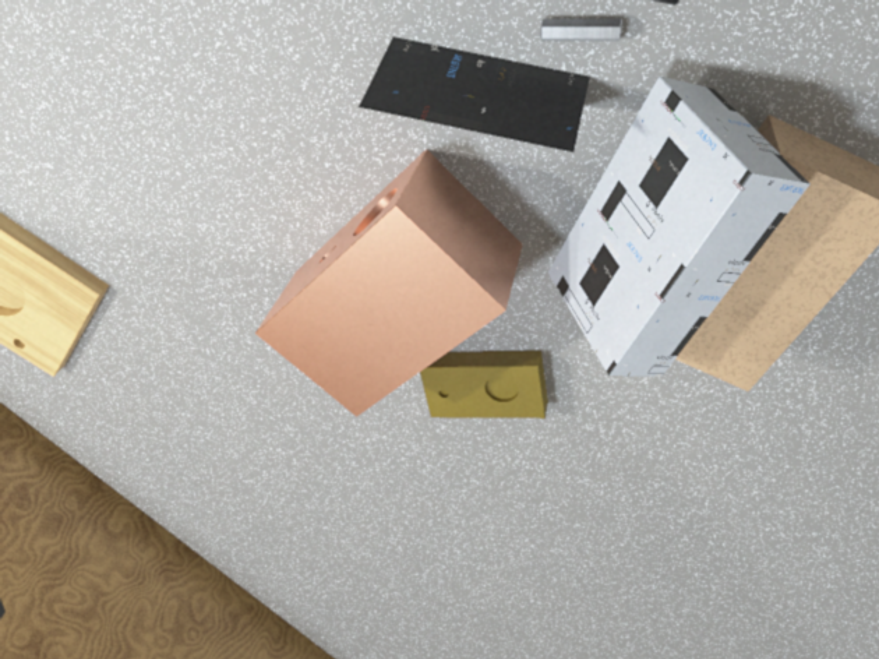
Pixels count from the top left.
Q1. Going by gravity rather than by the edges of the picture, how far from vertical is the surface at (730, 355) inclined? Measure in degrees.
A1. 90

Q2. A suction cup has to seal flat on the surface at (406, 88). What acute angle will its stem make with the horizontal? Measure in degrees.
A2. 15

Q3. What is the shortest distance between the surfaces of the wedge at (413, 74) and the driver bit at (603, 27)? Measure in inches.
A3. 0.5

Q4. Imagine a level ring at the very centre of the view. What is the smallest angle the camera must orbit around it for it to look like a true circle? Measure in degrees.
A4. 38

